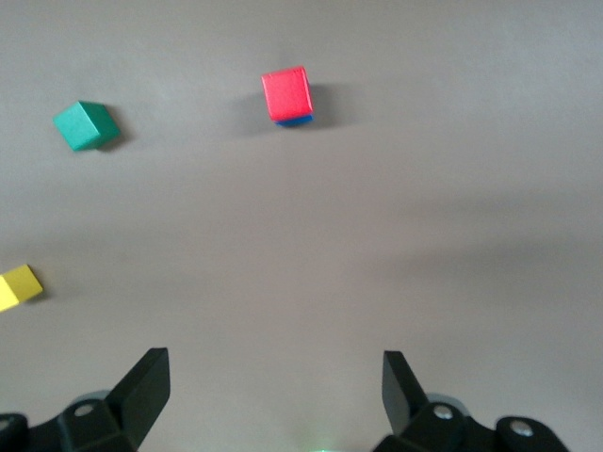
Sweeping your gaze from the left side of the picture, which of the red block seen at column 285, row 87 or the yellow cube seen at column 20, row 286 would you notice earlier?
the yellow cube

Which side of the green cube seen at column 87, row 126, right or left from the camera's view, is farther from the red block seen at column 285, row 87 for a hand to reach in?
left

